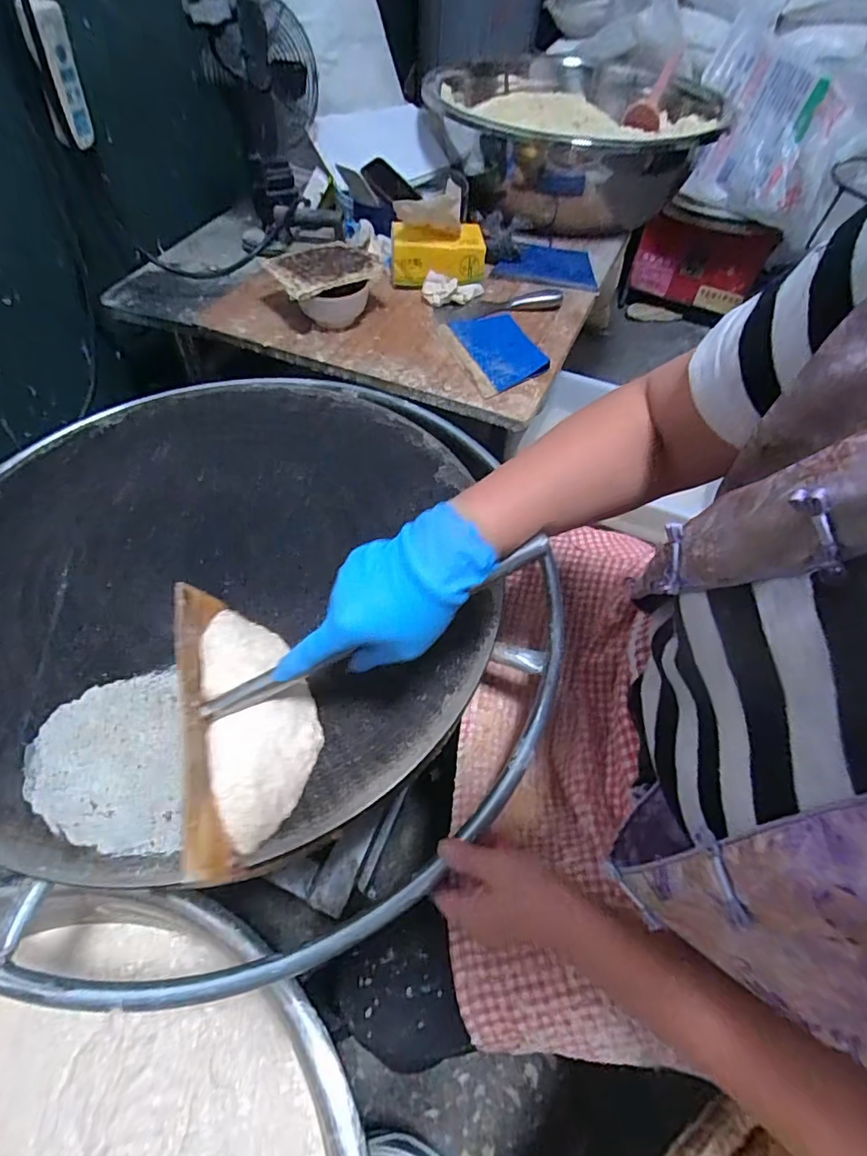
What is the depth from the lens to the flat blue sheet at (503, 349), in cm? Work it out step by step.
Edges: (459, 319), (509, 390)
Real span across the line of sight ≈ 13.6 cm
Apparent span = sqrt((509 - 459)^2 + (390 - 319)^2) = 87 px
Focal length ≈ 520 px
Distance from the camera = focal length * real span / apparent span = 520 * 13.6 / 87 = 81.3 cm
